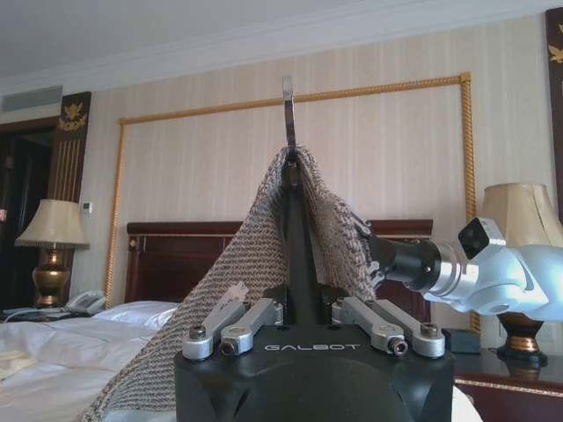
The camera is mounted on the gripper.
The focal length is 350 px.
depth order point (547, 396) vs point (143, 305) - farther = point (143, 305)
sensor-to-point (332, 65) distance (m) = 2.2
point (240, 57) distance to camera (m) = 2.4
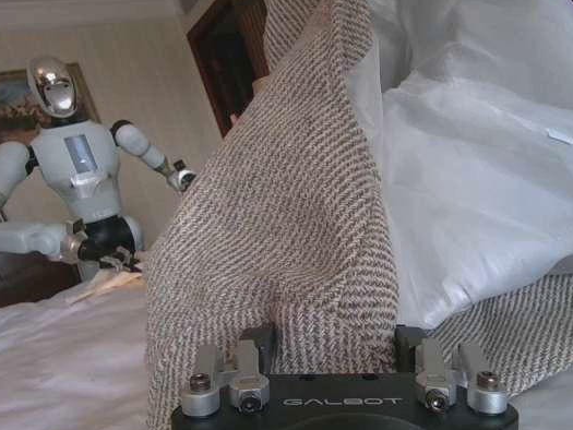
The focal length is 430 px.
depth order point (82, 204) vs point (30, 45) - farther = point (30, 45)
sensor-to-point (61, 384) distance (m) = 0.5
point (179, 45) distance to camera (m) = 3.9
